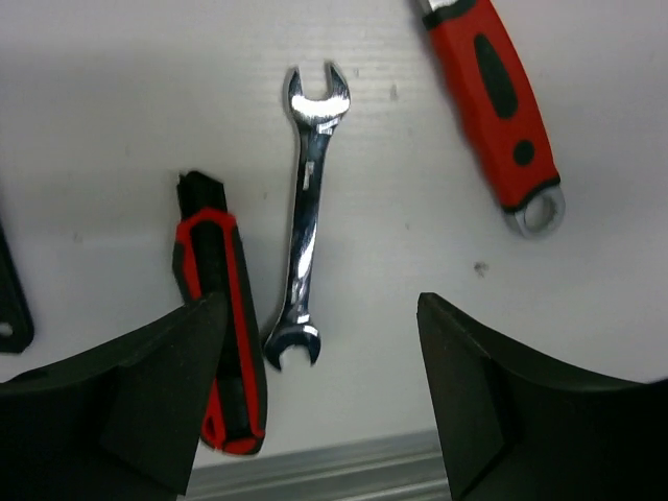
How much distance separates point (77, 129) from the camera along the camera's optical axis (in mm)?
166

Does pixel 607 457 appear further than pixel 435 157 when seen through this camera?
No

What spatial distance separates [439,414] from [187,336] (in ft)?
0.251

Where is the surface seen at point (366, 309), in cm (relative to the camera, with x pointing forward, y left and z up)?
(22.5, -1.7, -2.9)

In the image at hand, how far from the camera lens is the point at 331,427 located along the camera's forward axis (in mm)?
249

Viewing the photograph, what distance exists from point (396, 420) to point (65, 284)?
7.88 inches

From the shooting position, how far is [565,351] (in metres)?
0.269

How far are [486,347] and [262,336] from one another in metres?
0.146

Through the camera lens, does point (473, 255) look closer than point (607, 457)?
No

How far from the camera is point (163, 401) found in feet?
0.324

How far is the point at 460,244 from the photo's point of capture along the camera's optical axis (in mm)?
223

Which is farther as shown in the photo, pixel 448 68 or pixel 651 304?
pixel 651 304

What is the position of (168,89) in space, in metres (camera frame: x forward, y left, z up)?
(0.168, 0.070, 0.069)

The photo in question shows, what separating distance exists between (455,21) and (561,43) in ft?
0.212

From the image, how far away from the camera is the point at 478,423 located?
0.087 m

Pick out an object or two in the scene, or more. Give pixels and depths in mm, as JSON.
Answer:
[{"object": "red-handled adjustable wrench", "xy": [496, 94], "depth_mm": 183}, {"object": "slim silver spanner", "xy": [306, 219], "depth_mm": 196}, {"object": "red-and-black screwdriver", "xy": [243, 344], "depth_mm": 199}]

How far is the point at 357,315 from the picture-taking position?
0.225 metres

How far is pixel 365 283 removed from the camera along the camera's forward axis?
219mm
